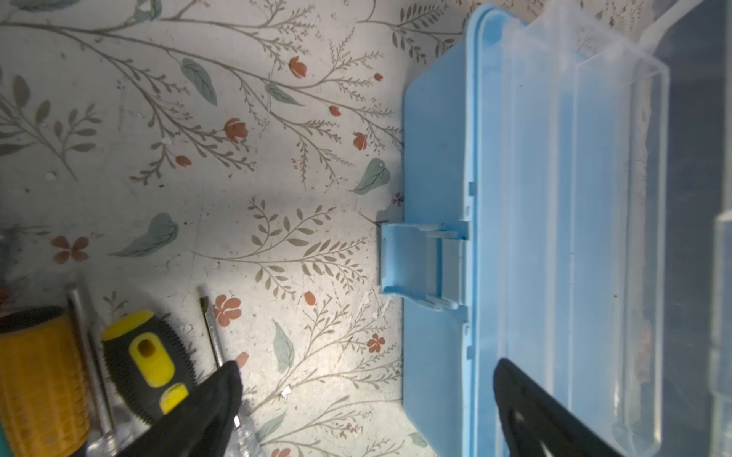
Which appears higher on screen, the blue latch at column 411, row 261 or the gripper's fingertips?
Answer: The blue latch at column 411, row 261 is higher in the picture.
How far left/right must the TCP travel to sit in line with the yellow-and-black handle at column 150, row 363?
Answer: From here, 9.2 cm left.
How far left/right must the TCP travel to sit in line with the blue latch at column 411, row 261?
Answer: From here, 3.1 cm right.
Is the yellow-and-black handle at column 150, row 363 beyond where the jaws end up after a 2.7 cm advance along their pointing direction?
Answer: no
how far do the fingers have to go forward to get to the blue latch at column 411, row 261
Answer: It's 7.7 cm.
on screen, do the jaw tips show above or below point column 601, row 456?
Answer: The jaw tips appear above point column 601, row 456 in the picture.
